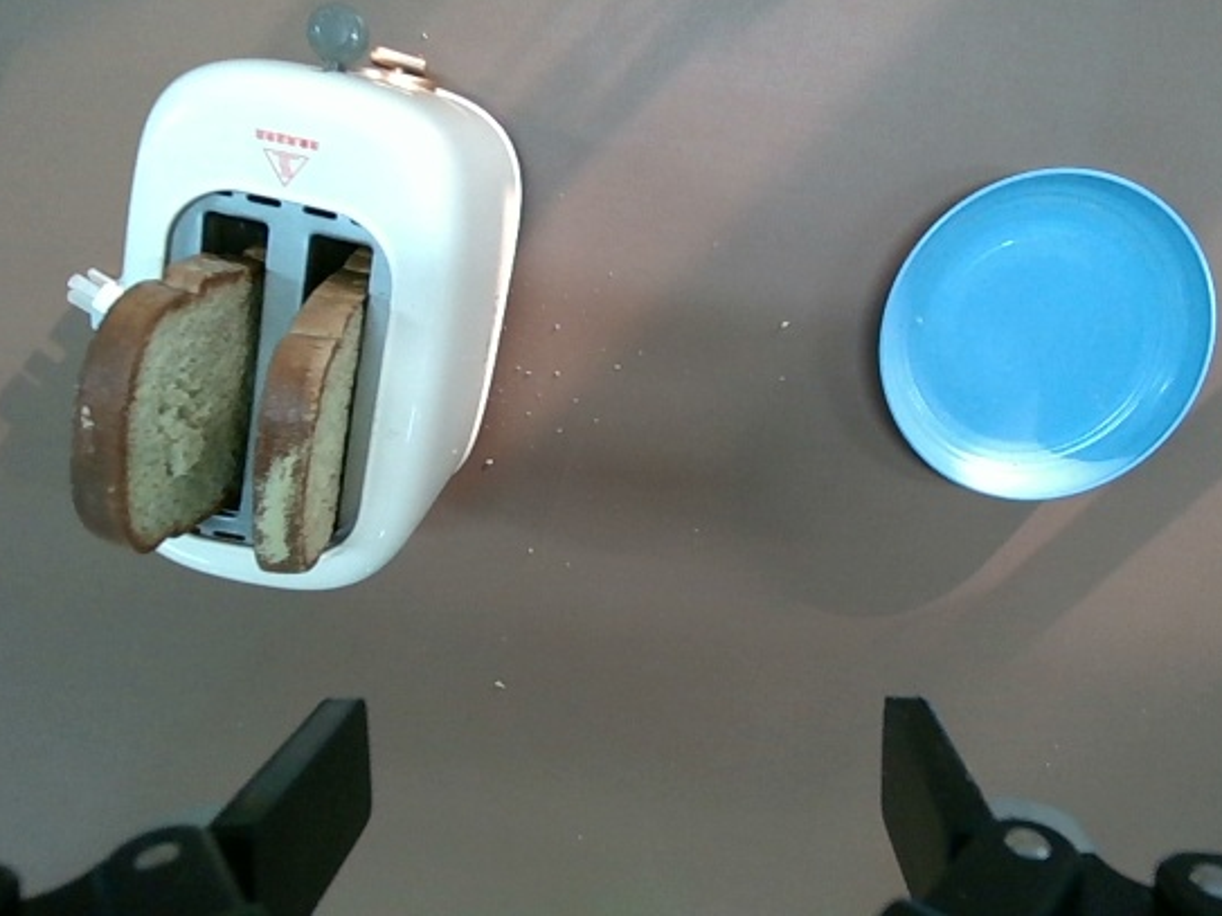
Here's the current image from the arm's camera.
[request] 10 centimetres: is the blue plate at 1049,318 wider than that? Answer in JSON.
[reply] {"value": true}
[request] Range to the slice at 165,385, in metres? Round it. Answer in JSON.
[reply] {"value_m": 0.31}
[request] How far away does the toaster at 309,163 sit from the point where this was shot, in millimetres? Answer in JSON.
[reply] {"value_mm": 333}
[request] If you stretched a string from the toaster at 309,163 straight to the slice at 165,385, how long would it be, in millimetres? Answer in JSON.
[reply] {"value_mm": 98}
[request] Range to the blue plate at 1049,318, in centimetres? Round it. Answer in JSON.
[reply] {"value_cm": 53}
